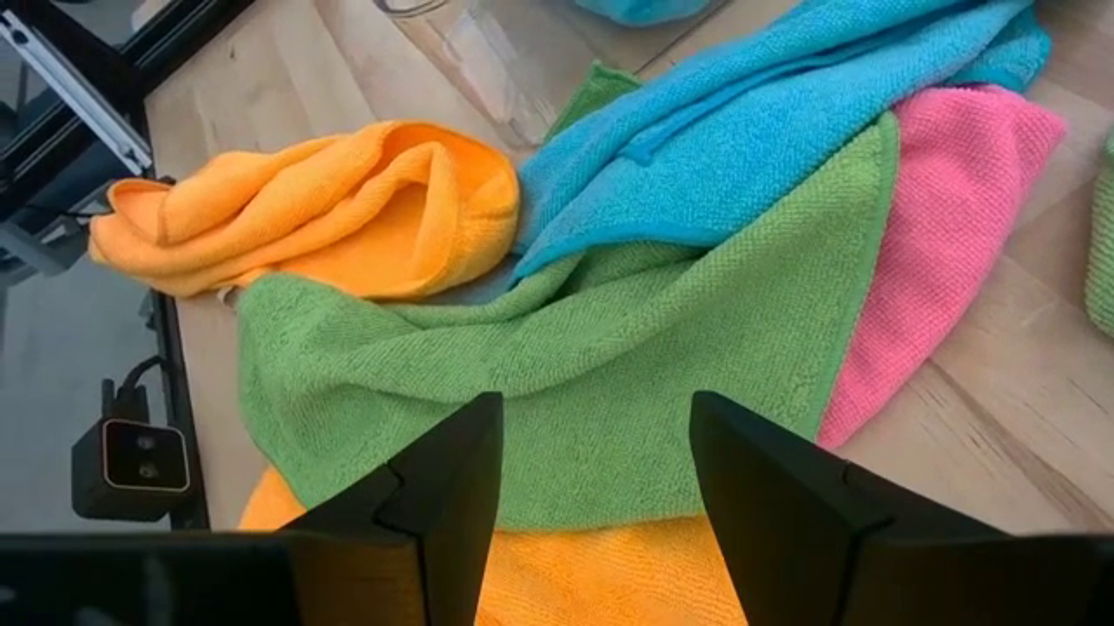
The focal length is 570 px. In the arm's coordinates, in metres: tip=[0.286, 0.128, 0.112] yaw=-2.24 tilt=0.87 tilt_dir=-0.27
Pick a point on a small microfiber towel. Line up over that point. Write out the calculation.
Small microfiber towel: at (373, 211)
Where the gripper would land: (716, 489)
Gap right in the image ~ -0.168 m
Gap up in the image ~ 0.156 m
Image right, in the arm's axes = (cos(yaw), sin(yaw)) = (cos(-2.24), sin(-2.24)) = (-0.620, -0.784)
Image up, in the arm's axes = (-sin(yaw), cos(yaw)) = (0.784, -0.620)
Move = gap right * image right + gap up * image up = -0.168 * (-0.620, -0.784) + 0.156 * (0.784, -0.620) = (0.226, 0.035) m
New position = tip + move = (0.286, 0.128) + (0.226, 0.035) = (0.512, 0.163) m
Length of the move = sqrt(0.226**2 + 0.035**2) = 0.229 m
Already lined up (within 0.02 m)? 0.229 >= 0.02, so no
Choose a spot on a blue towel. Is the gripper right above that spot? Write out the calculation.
Blue towel: at (667, 171)
Where the gripper would land: (716, 489)
Gap right in the image ~ 0.002 m
Gap up in the image ~ 0.110 m
Image right, in the arm's axes = (cos(yaw), sin(yaw)) = (cos(-2.24), sin(-2.24)) = (-0.620, -0.784)
Image up, in the arm's axes = (-sin(yaw), cos(yaw)) = (0.784, -0.620)
Move = gap right * image right + gap up * image up = 0.002 * (-0.620, -0.784) + 0.110 * (0.784, -0.620) = (0.085, -0.070) m
New position = tip + move = (0.286, 0.128) + (0.085, -0.070) = (0.371, 0.058) m
Length of the move = sqrt(0.085**2 + (-0.070)**2) = 0.110 m
Lined up (within 0.02 m)? 0.110 >= 0.02, so no
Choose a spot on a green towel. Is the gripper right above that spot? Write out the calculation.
Green towel: at (1100, 272)
Where the gripper would land: (716, 489)
Gap right in the image ~ 0.129 m
Gap up in the image ~ 0.060 m
Image right, in the arm's axes = (cos(yaw), sin(yaw)) = (cos(-2.24), sin(-2.24)) = (-0.620, -0.784)
Image up, in the arm's axes = (-sin(yaw), cos(yaw)) = (0.784, -0.620)
Move = gap right * image right + gap up * image up = 0.129 * (-0.620, -0.784) + 0.060 * (0.784, -0.620) = (-0.033, -0.138) m
New position = tip + move = (0.286, 0.128) + (-0.033, -0.138) = (0.253, -0.010) m
Length of the move = sqrt((-0.033)**2 + (-0.138)**2) = 0.142 m
Lined up (within 0.02 m)? 0.142 >= 0.02, so no
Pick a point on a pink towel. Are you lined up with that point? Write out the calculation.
Pink towel: at (980, 136)
Where the gripper would land: (716, 489)
Gap right in the image ~ 0.105 m
Gap up in the image ~ 0.106 m
Image right, in the arm's axes = (cos(yaw), sin(yaw)) = (cos(-2.24), sin(-2.24)) = (-0.620, -0.784)
Image up, in the arm's axes = (-sin(yaw), cos(yaw)) = (0.784, -0.620)
Move = gap right * image right + gap up * image up = 0.105 * (-0.620, -0.784) + 0.106 * (0.784, -0.620) = (0.018, -0.148) m
New position = tip + move = (0.286, 0.128) + (0.018, -0.148) = (0.304, -0.020) m
Length of the move = sqrt(0.018**2 + (-0.148)**2) = 0.149 m
Lined up (within 0.02 m)? 0.149 >= 0.02, so no
